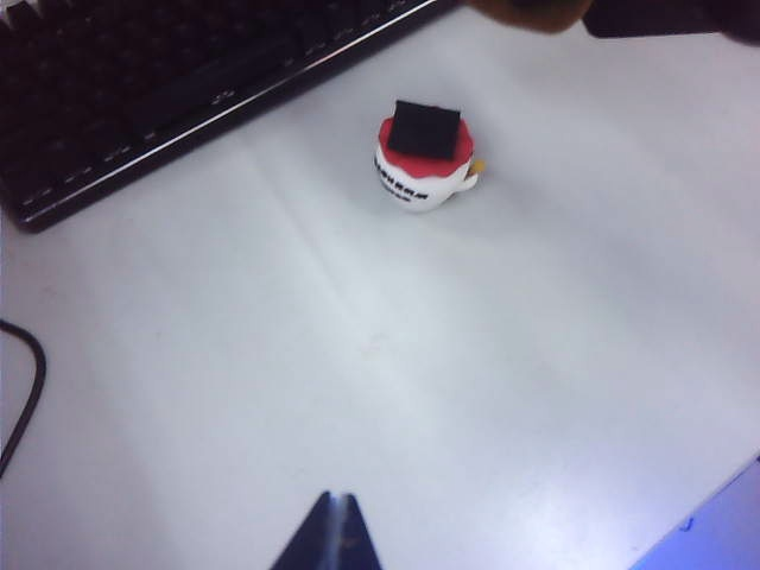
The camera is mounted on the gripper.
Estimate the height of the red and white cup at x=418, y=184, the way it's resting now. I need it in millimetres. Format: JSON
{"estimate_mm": 46}
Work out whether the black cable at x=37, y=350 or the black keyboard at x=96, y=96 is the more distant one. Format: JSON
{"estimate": "black keyboard"}
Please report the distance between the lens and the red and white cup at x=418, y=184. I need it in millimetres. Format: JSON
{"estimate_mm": 288}
